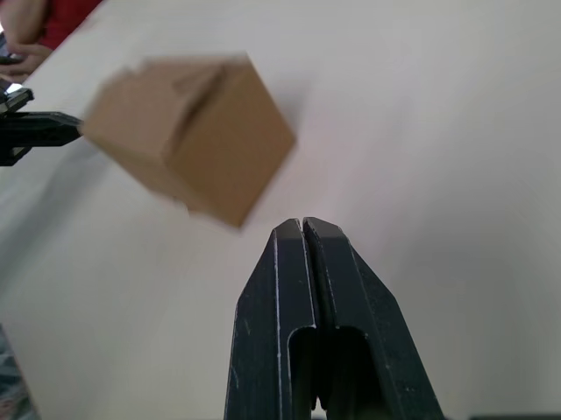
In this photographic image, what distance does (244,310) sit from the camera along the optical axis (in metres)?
0.063

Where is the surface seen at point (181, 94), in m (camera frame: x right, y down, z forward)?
(-0.051, -0.058, 0.173)

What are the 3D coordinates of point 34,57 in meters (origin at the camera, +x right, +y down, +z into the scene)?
(-0.592, -0.366, 0.812)

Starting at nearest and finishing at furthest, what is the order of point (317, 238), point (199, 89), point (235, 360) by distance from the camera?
1. point (235, 360)
2. point (317, 238)
3. point (199, 89)

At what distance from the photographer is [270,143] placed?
19.8cm

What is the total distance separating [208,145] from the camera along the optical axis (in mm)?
169

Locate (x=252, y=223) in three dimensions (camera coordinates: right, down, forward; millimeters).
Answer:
(-17, 8, 203)

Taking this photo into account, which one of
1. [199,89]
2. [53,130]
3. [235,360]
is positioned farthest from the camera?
[53,130]

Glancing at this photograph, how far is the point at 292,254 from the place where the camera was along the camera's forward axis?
7.2 centimetres

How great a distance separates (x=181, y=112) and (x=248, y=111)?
0.035m

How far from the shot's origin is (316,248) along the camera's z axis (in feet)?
0.245

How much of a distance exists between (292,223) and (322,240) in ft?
0.050

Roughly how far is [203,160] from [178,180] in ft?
0.052

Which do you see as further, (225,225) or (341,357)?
(225,225)

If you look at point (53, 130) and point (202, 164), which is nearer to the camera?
point (202, 164)

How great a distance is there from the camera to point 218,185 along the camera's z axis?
182mm

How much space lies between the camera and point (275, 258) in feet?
0.233

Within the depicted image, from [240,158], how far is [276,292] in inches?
5.18

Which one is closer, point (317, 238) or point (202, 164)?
point (317, 238)

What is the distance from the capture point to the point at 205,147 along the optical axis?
0.168m

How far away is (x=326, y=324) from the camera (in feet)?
0.200

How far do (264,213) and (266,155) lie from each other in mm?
34

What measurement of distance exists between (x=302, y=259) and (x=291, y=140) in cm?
15.1
